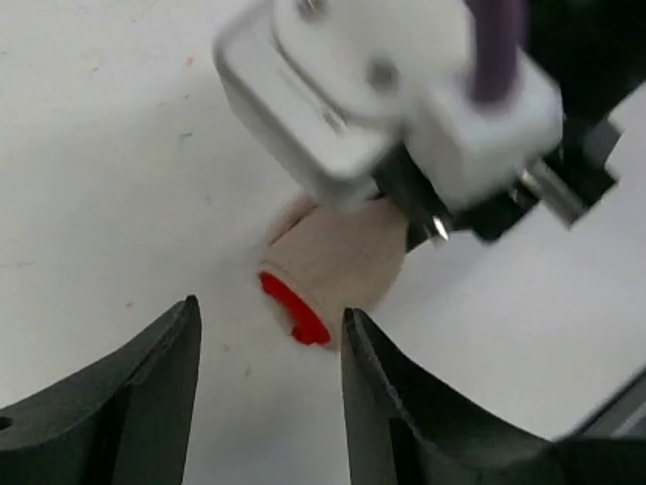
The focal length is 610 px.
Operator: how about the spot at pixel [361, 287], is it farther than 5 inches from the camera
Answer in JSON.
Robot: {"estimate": true}
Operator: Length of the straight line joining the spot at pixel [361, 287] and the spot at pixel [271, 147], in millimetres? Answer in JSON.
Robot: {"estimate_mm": 124}
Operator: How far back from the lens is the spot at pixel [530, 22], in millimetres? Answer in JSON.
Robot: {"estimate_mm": 170}
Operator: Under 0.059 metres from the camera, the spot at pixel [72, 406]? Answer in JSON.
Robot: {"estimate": false}
